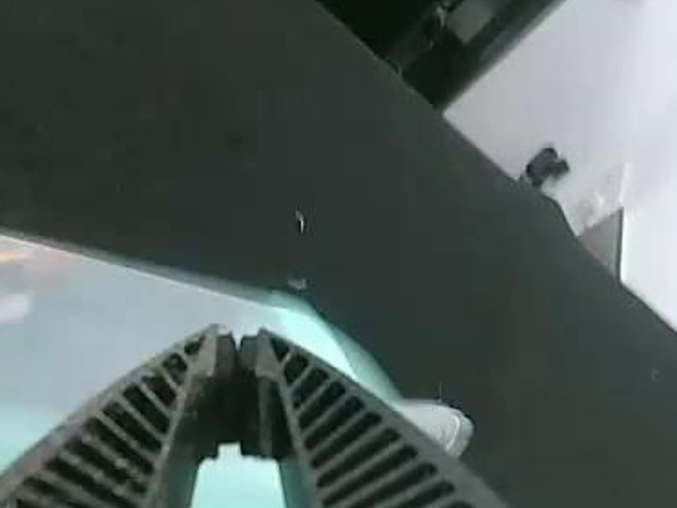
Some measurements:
> How far is pixel (x=53, y=364) from me, looking through this camera? Give it in centimetres. Answer in a sentence.
It's about 24.4 centimeters away.
> Of pixel (x=2, y=384) and pixel (x=331, y=194), which is a longer way from the camera? Answer in a sentence.
Pixel (x=331, y=194) is more distant.
> Is it pixel (x=141, y=200) or pixel (x=90, y=382) that's closer to the camera? Tell me briefly.
Closer: pixel (x=90, y=382)
> What's the depth of pixel (x=285, y=161) in this frame? Give it in centimetres. Tell me briefly.
About 38.4 centimeters.
